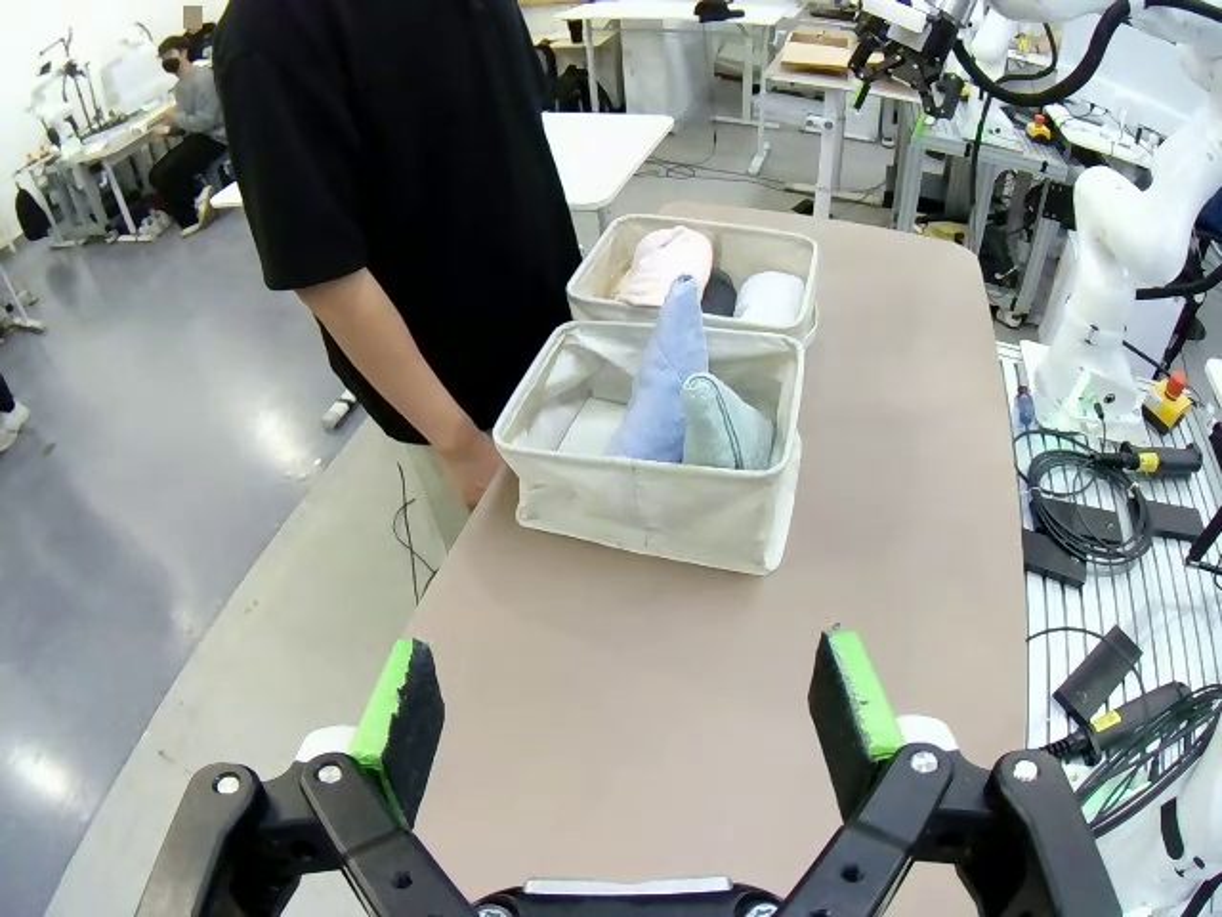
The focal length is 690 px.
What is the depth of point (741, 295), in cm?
87.6
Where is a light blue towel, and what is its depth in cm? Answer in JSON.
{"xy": [732, 434], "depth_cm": 59.1}
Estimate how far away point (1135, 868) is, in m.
0.429
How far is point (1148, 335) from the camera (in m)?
1.822
